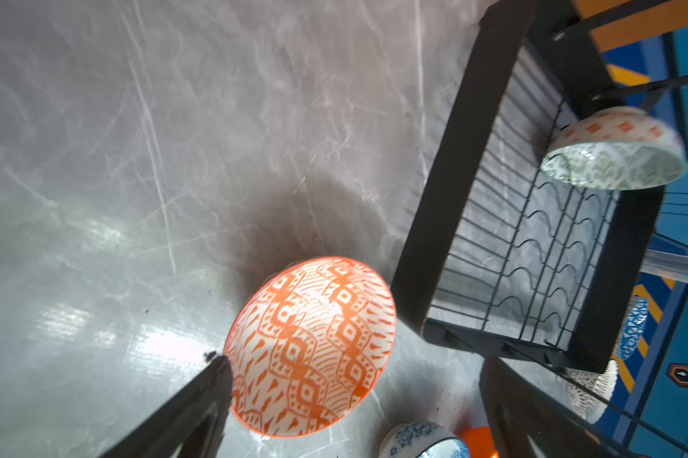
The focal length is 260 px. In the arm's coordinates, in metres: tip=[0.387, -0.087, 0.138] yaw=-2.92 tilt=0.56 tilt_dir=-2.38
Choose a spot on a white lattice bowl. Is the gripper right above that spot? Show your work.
White lattice bowl: pixel (618, 151)
Where the gripper would land: (278, 265)
Gap right in the picture ≈ 0.374 m
Gap up in the picture ≈ 0.089 m
Picture right, in the arm's axes = (cos(yaw), sin(yaw)) = (cos(-2.92), sin(-2.92)) = (-0.976, -0.220)
Picture up, in the arm's axes = (-sin(yaw), cos(yaw)) = (0.220, -0.976)
Move = gap right × picture right + gap up × picture up = 0.374 × (-0.976, -0.220) + 0.089 × (0.220, -0.976) = (-0.345, -0.169) m
Goal = tip + move = (0.387, -0.087) + (-0.345, -0.169) = (0.042, -0.256) m
Distance to move = √((-0.345)² + (-0.169)²) = 0.384 m
Lined up (within 0.02 m)? 0.384 ≥ 0.02, so no
